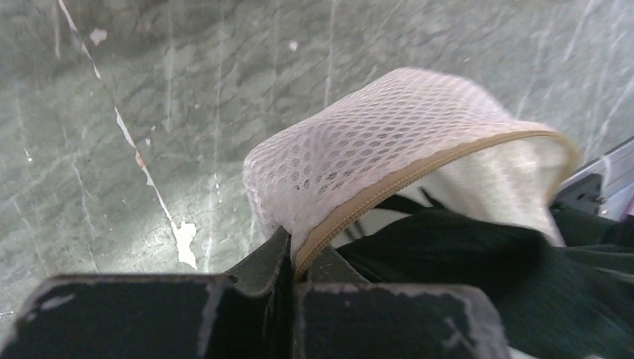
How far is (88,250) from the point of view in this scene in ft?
0.644

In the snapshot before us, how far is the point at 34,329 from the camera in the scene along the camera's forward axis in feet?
0.102

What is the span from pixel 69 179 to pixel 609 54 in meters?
0.528

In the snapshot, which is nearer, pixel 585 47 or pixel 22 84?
pixel 22 84

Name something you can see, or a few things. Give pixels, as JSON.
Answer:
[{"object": "mesh bag", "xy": [359, 143]}, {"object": "black bra", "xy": [463, 262]}]

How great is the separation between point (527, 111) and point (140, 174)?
1.176ft

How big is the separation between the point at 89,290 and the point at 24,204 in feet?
0.655

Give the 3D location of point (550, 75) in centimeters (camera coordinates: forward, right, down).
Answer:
(33.1, 24.3, -11.0)

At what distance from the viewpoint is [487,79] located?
11.64 inches

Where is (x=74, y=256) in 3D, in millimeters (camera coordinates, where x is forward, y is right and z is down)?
(193, -147, 45)

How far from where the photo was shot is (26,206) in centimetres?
17.8

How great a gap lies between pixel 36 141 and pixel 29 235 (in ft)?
0.178

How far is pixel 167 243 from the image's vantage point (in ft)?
0.705

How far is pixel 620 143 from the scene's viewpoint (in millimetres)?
423

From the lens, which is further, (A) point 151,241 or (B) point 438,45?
(B) point 438,45

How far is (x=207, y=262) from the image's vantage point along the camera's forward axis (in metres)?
0.229

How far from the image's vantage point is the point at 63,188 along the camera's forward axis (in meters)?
0.183

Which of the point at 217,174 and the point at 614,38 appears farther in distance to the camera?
the point at 614,38
